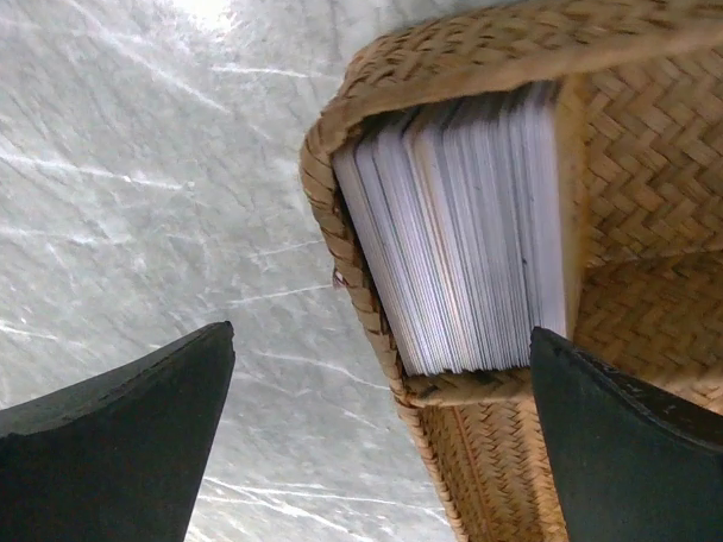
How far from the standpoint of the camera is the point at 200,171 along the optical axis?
0.650ft

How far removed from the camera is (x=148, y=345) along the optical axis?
269 mm

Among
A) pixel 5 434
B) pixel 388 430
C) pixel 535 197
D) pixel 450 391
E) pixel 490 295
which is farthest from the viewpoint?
pixel 388 430

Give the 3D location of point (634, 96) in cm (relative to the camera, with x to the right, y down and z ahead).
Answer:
(8.5, -5.4, 15.4)

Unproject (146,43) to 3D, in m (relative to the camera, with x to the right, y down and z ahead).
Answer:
(-0.068, -0.073, 0.170)

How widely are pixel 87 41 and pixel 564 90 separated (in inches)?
5.91

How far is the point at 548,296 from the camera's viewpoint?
0.142m

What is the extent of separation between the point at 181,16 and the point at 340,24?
50mm

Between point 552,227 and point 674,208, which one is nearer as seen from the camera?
point 552,227

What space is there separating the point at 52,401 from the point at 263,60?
11.9 centimetres

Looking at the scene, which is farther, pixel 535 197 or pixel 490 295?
pixel 490 295

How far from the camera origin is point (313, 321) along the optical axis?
0.242 meters

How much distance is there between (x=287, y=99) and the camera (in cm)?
17.5

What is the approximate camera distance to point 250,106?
17.8cm

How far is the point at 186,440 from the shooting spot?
0.120 m

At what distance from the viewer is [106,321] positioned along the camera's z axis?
262 mm

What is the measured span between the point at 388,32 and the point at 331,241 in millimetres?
71

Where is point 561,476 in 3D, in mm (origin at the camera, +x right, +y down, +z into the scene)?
(47, 48, 115)

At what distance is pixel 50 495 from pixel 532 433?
0.791ft

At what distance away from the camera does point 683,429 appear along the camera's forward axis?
0.072m

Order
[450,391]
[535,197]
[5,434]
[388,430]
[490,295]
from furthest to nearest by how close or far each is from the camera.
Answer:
1. [388,430]
2. [450,391]
3. [490,295]
4. [535,197]
5. [5,434]

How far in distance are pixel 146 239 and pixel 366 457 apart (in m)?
0.180

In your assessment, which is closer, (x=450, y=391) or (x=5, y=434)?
(x=5, y=434)
